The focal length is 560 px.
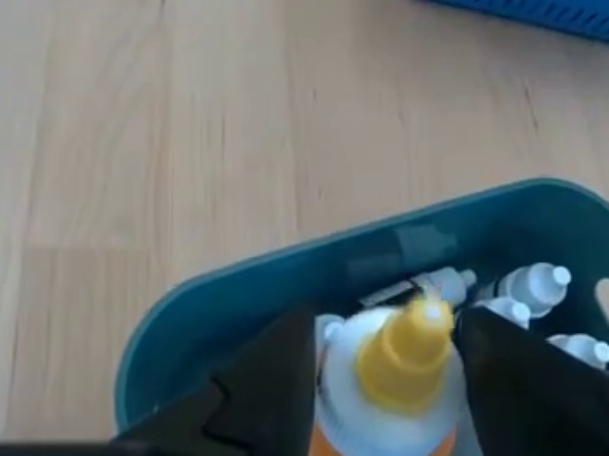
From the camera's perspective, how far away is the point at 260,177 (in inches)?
8.68

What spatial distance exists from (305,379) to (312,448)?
28 millimetres

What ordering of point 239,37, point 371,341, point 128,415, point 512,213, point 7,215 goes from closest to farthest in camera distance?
point 371,341 < point 128,415 < point 512,213 < point 7,215 < point 239,37

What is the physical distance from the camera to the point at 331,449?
10.4 cm

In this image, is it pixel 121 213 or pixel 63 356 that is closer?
pixel 63 356

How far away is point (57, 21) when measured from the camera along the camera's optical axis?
0.23 meters

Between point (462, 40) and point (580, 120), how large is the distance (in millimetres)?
67

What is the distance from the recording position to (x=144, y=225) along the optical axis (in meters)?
0.21

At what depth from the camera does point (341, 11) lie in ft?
0.85

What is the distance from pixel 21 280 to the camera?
0.632 ft

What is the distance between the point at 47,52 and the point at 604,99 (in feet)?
0.82

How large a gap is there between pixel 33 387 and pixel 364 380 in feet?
0.42

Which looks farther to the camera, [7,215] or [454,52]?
[454,52]

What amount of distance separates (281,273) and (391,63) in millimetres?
139

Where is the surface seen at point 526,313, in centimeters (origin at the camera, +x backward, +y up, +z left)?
(-17.0, -2.6, -6.9)

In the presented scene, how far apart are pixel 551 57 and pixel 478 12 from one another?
0.04 meters

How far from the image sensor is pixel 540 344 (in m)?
0.08

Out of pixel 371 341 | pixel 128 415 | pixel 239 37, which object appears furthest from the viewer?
pixel 239 37

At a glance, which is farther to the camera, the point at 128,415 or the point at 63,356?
the point at 63,356

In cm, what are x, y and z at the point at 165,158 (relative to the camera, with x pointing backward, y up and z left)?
(-21.7, 2.6, 5.2)

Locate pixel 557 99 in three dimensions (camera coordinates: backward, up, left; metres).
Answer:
(-0.260, 0.061, -0.121)

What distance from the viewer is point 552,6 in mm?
256

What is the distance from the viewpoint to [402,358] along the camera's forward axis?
0.301 ft
